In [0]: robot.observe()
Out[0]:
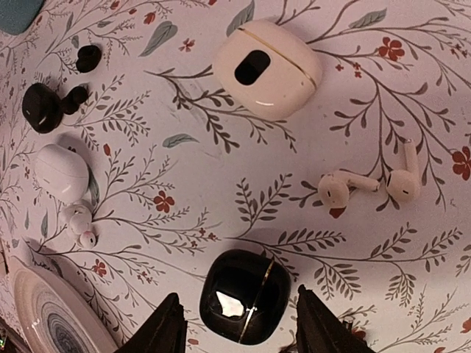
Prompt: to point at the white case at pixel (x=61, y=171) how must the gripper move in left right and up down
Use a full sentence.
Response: Depth aside, aligning with the white case at pixel (x=61, y=171) needs a move of 12.9 cm to the left and 2.5 cm up.

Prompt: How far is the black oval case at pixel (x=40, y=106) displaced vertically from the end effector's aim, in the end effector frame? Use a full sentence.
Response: In the gripper's frame, the black oval case at pixel (x=40, y=106)'s up/down displacement from the approach line is 7.0 cm up.

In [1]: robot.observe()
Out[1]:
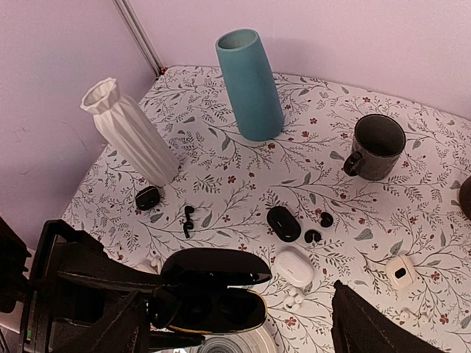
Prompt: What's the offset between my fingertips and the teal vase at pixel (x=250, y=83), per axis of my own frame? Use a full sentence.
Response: For the jaws to reach the teal vase at pixel (x=250, y=83), they need to travel 2.4 cm to the right, 5.5 cm up and 35.5 cm forward.

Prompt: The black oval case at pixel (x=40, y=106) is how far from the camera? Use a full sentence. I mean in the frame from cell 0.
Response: The distance between the lens and the black oval case at pixel (x=40, y=106) is 16.7 cm.

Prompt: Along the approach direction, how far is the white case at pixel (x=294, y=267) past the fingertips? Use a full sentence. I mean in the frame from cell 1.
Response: Along where the gripper points, the separation between its tips and the white case at pixel (x=294, y=267) is 19.7 cm.

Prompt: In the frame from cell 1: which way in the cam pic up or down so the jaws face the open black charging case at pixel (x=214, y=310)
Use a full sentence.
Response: To be aimed dead at the open black charging case at pixel (x=214, y=310), I should move in my camera view down.

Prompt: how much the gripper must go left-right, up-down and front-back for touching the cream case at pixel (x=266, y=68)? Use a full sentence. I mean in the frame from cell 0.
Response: Seen from the gripper's frame, the fingertips reach the cream case at pixel (x=266, y=68) by moving 1.3 cm to the right, 8.6 cm up and 5.6 cm forward.

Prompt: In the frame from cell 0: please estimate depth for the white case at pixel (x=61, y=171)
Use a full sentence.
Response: The image puts the white case at pixel (x=61, y=171) at a depth of 15.3 cm.

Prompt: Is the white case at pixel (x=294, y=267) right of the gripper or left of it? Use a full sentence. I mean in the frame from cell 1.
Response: Relative to the end effector, the white case at pixel (x=294, y=267) falls on the right.

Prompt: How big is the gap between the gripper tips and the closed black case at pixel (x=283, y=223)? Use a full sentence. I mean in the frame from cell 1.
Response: From the end effector fingertips to the closed black case at pixel (x=283, y=223) it is 30.8 cm.

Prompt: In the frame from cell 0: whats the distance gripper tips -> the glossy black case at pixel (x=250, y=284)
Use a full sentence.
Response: The glossy black case at pixel (x=250, y=284) sits 1.9 cm from the gripper's fingertips.

